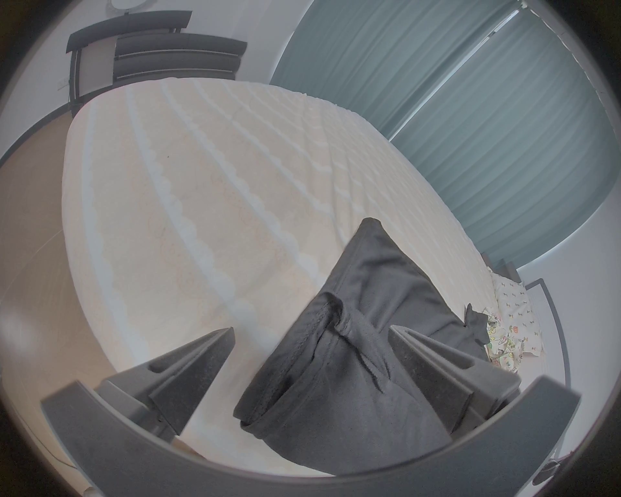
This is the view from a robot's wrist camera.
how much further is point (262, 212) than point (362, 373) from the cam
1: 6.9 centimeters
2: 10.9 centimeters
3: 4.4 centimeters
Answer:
3
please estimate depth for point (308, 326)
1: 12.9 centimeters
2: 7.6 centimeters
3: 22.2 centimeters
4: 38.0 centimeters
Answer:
1
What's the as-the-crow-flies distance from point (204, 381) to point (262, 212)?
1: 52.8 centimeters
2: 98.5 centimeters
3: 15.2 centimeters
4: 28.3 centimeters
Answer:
3
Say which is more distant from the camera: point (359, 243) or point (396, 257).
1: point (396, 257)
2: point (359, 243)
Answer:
1
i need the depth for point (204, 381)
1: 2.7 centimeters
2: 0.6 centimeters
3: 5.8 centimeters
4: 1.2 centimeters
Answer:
3
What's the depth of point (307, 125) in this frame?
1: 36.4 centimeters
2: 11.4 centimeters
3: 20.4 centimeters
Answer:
1
